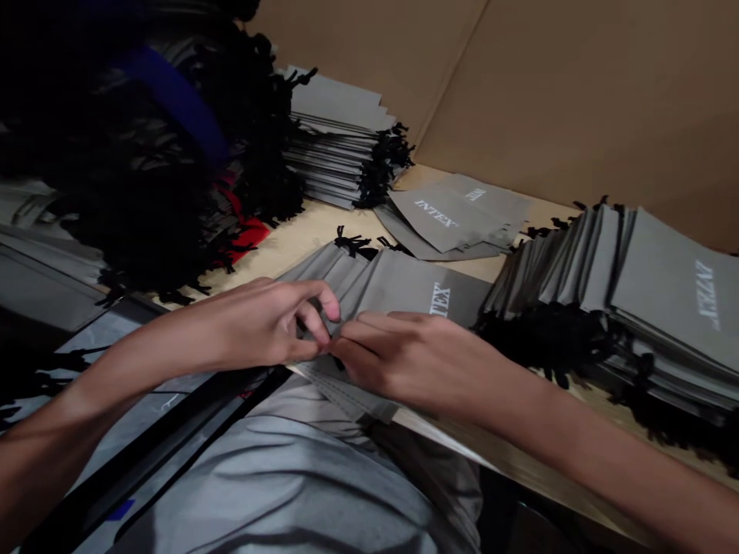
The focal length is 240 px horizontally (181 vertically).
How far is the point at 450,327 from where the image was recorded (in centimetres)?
18.0

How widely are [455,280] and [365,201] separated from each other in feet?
0.682

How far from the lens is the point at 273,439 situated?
30.1 cm

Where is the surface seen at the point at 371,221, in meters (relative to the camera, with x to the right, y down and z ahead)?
(0.001, -0.122, 0.397)

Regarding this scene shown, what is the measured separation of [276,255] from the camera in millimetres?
309

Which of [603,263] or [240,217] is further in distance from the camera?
[240,217]

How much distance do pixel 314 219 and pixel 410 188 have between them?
0.722 feet

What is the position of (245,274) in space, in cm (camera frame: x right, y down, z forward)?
(-15.2, -0.4, 27.8)

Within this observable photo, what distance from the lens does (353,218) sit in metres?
0.396

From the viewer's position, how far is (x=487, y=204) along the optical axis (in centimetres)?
47.9

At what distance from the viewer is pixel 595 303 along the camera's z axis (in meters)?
0.203

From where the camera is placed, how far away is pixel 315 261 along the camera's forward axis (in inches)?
10.66

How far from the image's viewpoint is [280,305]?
16.1cm

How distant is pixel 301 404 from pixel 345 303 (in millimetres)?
237

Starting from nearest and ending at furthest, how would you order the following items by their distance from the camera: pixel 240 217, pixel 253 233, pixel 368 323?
pixel 368 323, pixel 240 217, pixel 253 233

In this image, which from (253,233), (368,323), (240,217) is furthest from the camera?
(253,233)

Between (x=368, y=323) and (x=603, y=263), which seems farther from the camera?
(x=603, y=263)

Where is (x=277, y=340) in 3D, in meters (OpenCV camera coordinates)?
(-0.065, 0.059, 0.163)

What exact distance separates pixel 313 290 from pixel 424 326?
0.297 ft

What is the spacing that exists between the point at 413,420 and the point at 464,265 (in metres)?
0.256

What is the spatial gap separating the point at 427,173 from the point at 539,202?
0.229m

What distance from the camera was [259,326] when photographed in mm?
151
